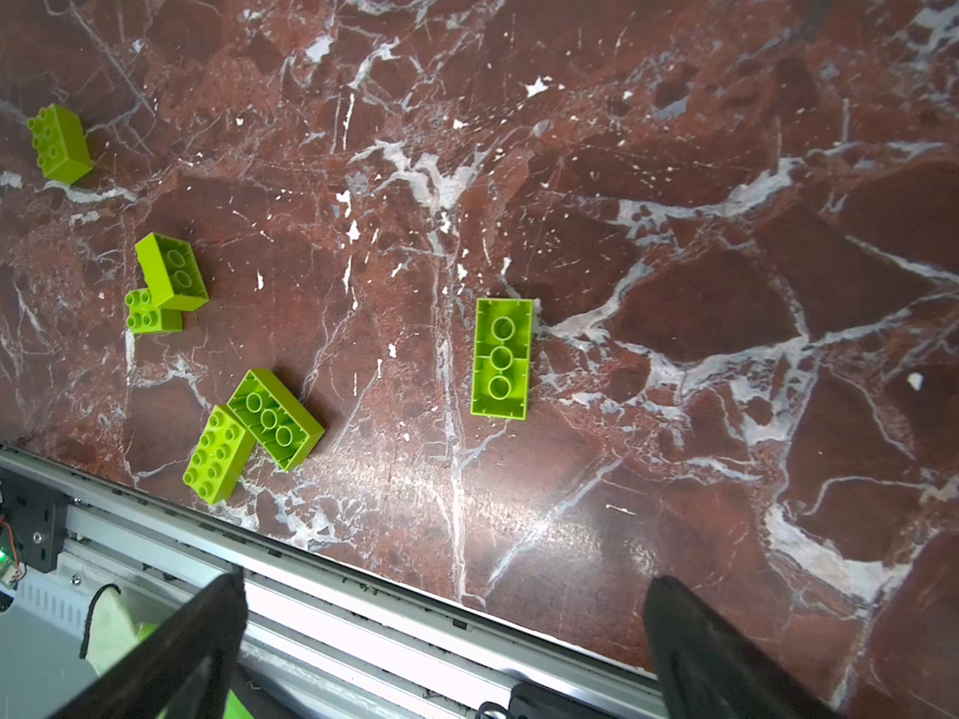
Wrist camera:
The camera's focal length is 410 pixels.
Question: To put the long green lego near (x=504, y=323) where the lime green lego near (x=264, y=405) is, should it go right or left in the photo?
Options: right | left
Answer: left

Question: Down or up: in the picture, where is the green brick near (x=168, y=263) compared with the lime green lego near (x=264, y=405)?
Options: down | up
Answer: up

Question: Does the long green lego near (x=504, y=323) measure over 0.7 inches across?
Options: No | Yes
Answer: Yes

